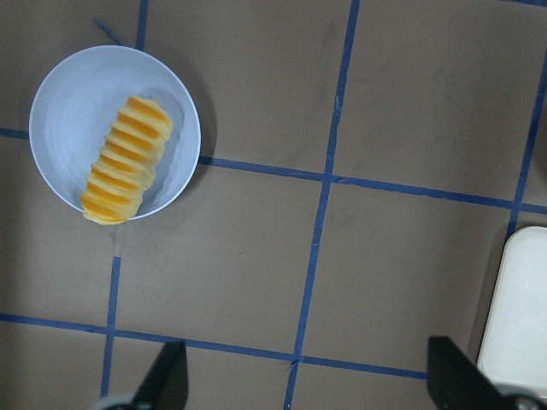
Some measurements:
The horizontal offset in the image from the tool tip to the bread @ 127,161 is 7 inches to the left.
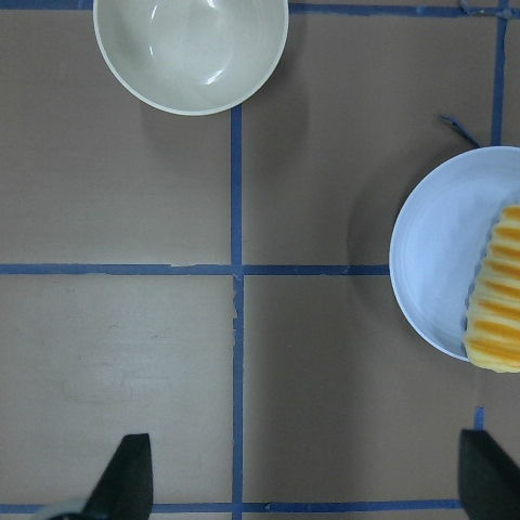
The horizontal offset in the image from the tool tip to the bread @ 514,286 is 8 inches to the right.
